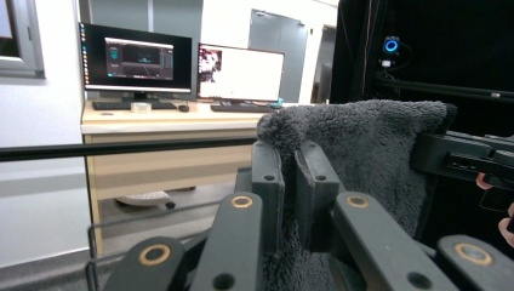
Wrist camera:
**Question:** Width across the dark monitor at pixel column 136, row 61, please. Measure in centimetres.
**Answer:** 35.7

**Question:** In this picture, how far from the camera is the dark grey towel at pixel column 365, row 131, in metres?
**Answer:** 0.151

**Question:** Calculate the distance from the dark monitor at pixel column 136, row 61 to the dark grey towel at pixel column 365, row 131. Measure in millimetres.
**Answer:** 1674

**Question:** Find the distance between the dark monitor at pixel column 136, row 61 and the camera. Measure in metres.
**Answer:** 1.549

